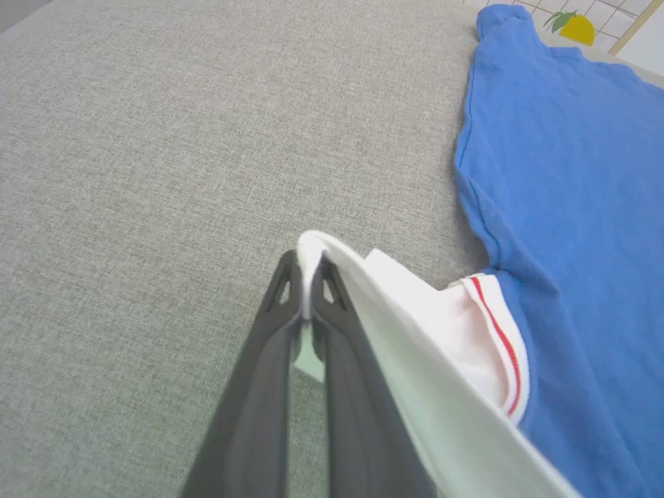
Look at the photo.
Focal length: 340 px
1. How much distance separates the camera from the lemon-printed grid screen at (577,24) in m? Reply in plain English.
Close to 0.695 m.
2. Between point (418,174) and the lemon-printed grid screen at (577,24), what's the distance in m? Reply in plain English.
The distance is about 0.786 m.
3. Is it the case that point (518,211) is closer to the camera than point (315,19)?
yes
4. At what distance from the camera does point (23,43) appear in m? Reply in plain English.
0.186 m or so.
5. How much distance separates the camera from point (566,335) in m? Reply in plain English.
It's about 0.155 m away.
6. I need the actual distance from point (222,40) to point (315,19), not the on-screen one. Use m. Reply in plain English.
I get 0.076 m.
7. What depth would a depth sensor at the camera report for point (91,99) in m? Reply in plain English.
0.172 m or so.
8. Along the viewing direction, how far away is point (418,174) in m? Reply in plain English.
Roughly 0.188 m from the viewpoint.
